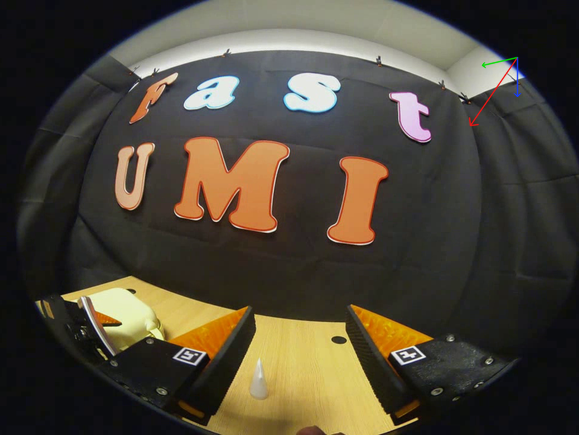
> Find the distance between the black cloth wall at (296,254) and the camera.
Somewhere near 21.8 inches.
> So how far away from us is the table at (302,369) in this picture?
Somewhere near 13.6 inches.
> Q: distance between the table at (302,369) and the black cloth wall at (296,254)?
14.9 inches or so.
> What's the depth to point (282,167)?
Looks like 21.1 inches.
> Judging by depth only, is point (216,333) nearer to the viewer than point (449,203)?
yes
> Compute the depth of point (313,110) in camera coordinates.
That's 20.6 inches.
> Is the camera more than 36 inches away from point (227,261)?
no
